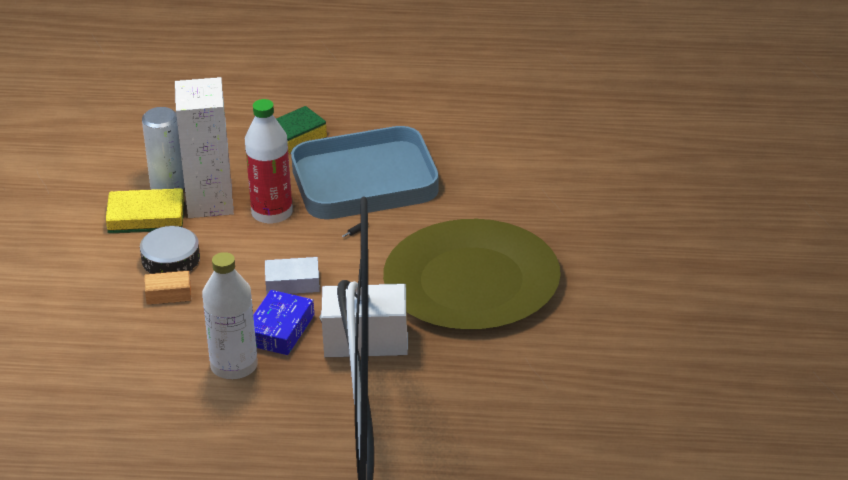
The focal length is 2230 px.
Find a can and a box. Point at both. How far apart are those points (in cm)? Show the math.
Can: pixel (169, 250), depth ≈ 321.5 cm
Box: pixel (204, 147), depth ≈ 325.8 cm
Offset in the image plane ≈ 15.7 cm
Depth offset = 325.8 - 321.5 = 4.3 cm
Total distance = sqrt(offset in the image plane^2 + depth offset^2) = sqrt(15.7^2 + 4.3^2) = 16.3 cm
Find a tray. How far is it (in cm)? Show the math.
Pixel: (364, 171)
Edges: (297, 183), (432, 161)
Apparent size = sqrt((432 - 297)^2 + (183 - 161)^2) = 137 px
Actual size ≈ 20.8 cm
Distance = focal length * actual size / apparent size = 2230 * 20.8 / 137 = 338.6 cm
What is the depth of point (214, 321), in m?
2.985
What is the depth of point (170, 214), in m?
3.297
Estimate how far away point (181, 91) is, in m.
3.251
